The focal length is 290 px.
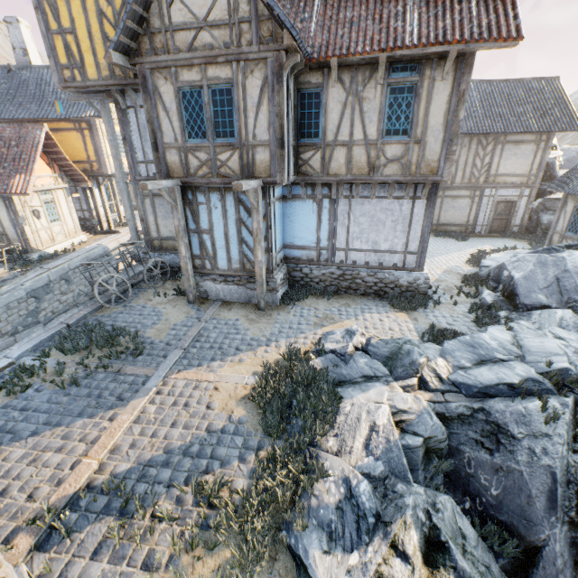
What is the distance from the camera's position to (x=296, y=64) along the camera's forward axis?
7.46m

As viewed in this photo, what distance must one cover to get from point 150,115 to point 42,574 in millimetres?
9740

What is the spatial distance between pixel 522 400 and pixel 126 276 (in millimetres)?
11921

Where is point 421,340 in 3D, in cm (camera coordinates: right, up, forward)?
(365, -143, 797)

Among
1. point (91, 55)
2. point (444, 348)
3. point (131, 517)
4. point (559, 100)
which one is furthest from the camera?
point (559, 100)

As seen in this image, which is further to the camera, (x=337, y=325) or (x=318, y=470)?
(x=337, y=325)

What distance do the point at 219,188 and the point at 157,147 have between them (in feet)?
6.88

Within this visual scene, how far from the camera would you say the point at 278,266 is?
10.2 metres

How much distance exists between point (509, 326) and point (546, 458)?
13.2 feet

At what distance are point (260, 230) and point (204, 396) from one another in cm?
477

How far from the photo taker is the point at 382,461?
15.4ft

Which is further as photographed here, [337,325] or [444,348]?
[337,325]

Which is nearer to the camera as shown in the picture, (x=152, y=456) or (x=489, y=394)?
(x=152, y=456)

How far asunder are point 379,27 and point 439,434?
956 centimetres

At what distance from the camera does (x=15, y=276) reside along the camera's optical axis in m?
12.6

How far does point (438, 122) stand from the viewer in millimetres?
7781

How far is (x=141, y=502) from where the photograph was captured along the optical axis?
4.15 metres

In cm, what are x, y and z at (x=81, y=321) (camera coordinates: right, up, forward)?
(-661, -102, 921)

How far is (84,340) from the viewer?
7.87m

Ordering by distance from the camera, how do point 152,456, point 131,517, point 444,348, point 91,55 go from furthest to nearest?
point 91,55, point 444,348, point 152,456, point 131,517

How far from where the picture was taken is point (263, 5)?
6.72 meters

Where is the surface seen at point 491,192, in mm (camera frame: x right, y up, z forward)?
(12288, 5829, 17516)

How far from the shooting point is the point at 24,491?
4.44 m
